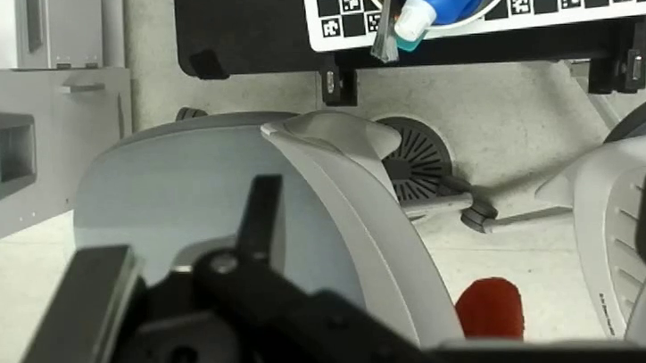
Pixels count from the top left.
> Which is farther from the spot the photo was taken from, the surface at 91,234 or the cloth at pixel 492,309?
the surface at 91,234
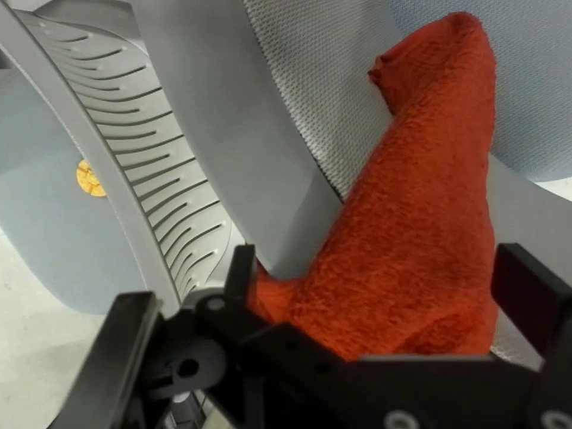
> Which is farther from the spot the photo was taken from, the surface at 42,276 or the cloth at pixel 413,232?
the surface at 42,276
